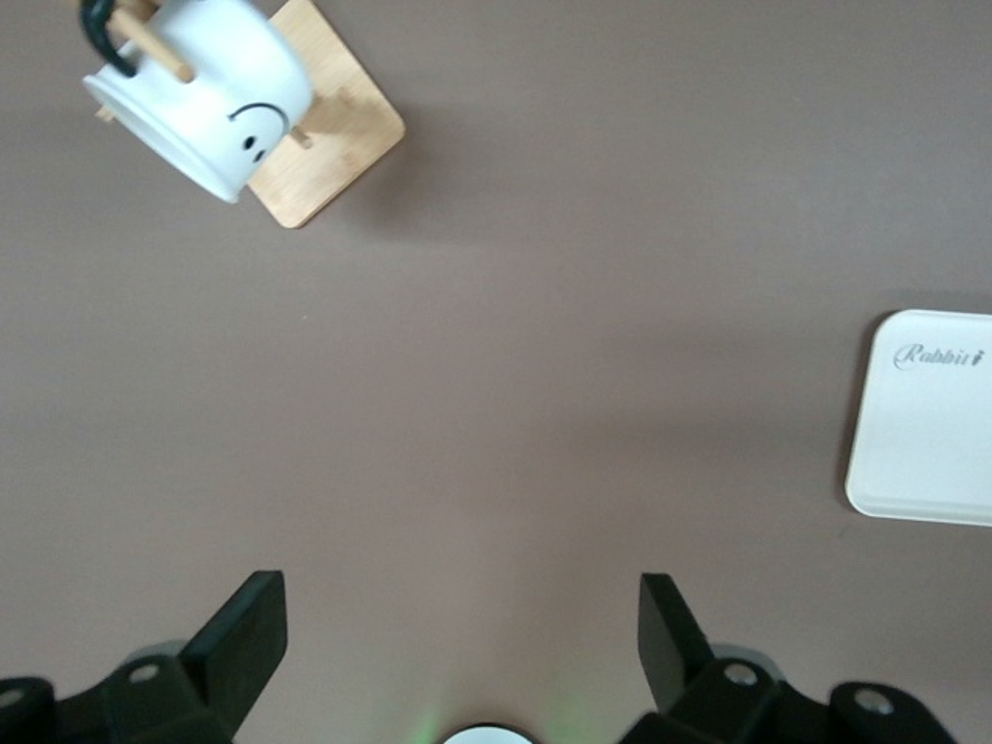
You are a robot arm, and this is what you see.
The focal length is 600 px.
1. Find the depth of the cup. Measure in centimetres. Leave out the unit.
32.4
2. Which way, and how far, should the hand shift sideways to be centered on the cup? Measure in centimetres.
14.6 left
